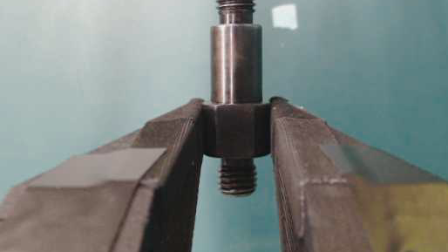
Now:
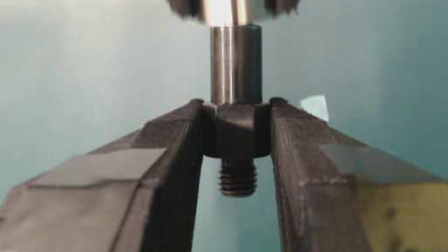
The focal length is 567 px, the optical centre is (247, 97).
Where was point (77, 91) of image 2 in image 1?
out of view
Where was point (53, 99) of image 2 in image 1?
out of view
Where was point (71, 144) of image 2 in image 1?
[59, 38]
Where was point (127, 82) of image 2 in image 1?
out of view
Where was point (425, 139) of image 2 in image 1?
[380, 50]
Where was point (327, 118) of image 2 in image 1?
[295, 26]
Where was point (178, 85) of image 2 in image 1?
out of view
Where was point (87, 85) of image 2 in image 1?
out of view
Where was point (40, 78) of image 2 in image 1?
out of view
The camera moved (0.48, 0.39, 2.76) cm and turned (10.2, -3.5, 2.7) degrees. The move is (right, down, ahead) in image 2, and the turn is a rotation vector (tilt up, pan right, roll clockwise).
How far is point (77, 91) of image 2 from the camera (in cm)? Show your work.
In image 1: out of view, so can't triangulate
Estimated depth ≈ 27.6 cm
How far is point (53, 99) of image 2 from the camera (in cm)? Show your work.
In image 1: out of view, so can't triangulate
Estimated depth ≈ 27.6 cm
